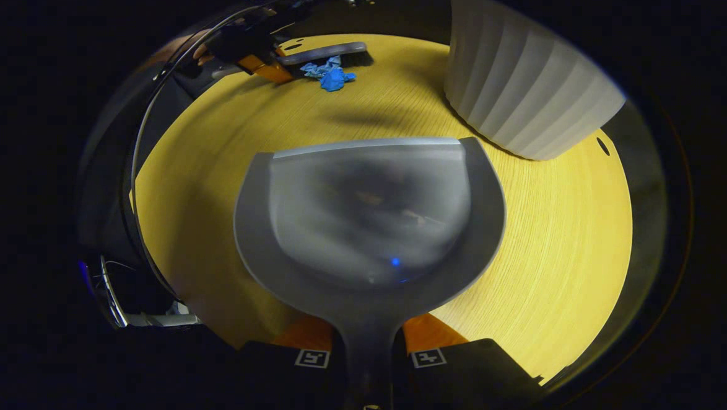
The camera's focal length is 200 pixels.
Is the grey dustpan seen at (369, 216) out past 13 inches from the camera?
No

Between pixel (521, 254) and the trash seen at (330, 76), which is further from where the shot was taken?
The trash seen at (330, 76)

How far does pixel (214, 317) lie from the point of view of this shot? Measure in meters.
About 0.135 meters

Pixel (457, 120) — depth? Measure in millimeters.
About 181 millimeters

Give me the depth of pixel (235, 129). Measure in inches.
About 8.6 inches

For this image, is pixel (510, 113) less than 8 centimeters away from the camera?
No

